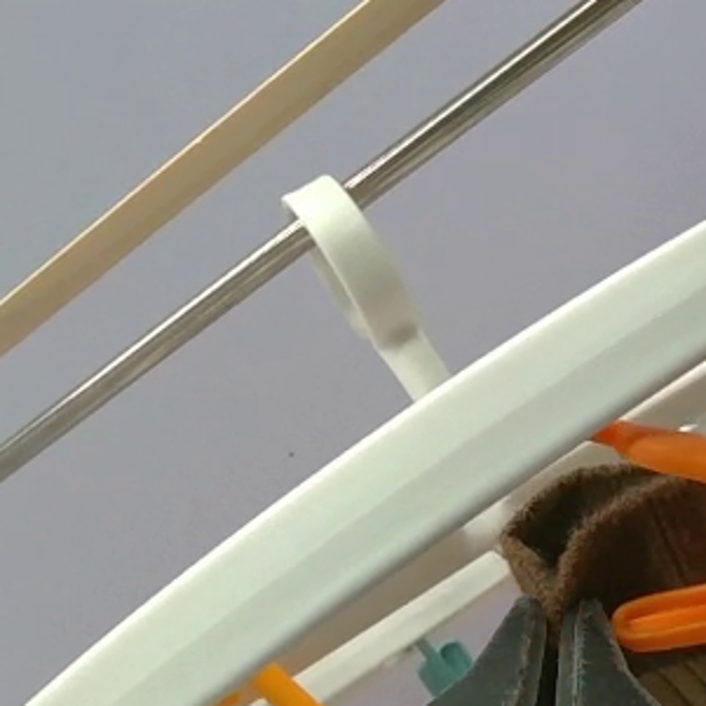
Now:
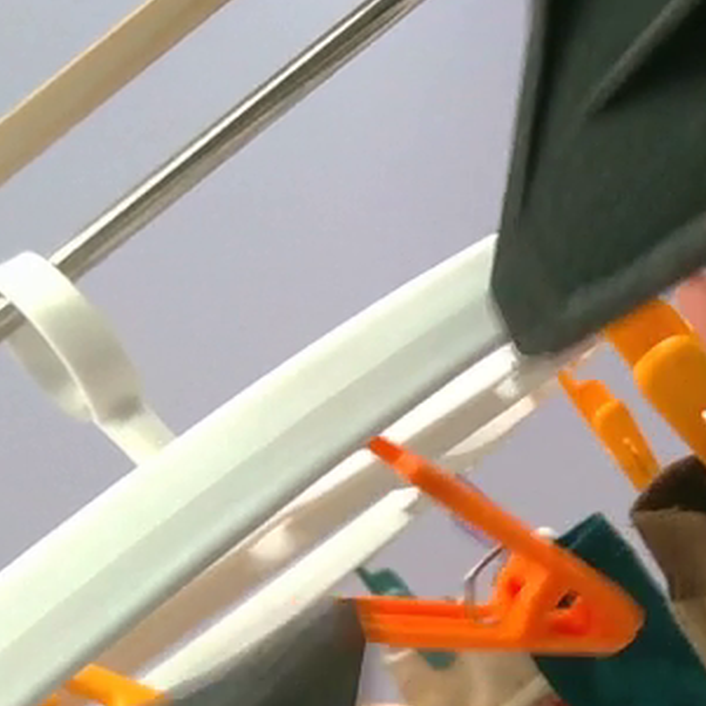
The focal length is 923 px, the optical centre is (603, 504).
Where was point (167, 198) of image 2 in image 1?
[457, 126]
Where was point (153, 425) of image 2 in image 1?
[424, 353]
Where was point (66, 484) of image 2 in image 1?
[320, 384]
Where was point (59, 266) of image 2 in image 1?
[350, 190]
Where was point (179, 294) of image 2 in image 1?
[434, 206]
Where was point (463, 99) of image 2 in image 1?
out of view
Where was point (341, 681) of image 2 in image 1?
on the gripper
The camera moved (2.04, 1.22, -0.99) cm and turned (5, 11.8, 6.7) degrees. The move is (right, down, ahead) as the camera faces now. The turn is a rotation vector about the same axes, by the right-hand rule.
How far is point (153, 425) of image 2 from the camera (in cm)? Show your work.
Same point in image 1: (424, 353)
Lens distortion: small
With the camera's turn undone = (424, 353) rotated by (-5, -11.8, -6.7) degrees = (206, 462)
Shift in x = 206 - 153 = 53 px
Pixels from centre = 206 - 603 = -397 px
Depth = (focal length · move right - pixels from centre · move ahead) / shift = (923 · 2.04 - (-397) · (-0.99)) / 53 = (1882.92 - 393.03) / 53 = 1489.89 / 53 = 28.1 cm
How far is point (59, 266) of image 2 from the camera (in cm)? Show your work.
Same point in image 1: (350, 190)
Lens distortion: too large to triangulate
Depth by eye ≈ 26.6 cm
